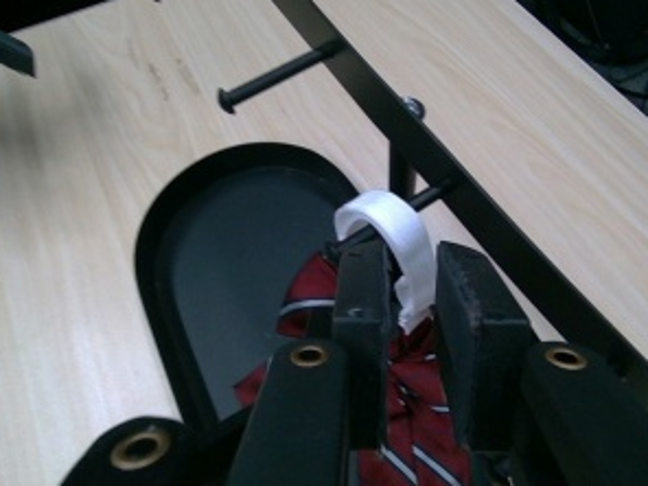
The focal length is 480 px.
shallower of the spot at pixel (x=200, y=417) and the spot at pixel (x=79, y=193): the spot at pixel (x=200, y=417)
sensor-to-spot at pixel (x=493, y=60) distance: 41.2 centimetres
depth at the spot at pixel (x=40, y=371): 31.6 centimetres
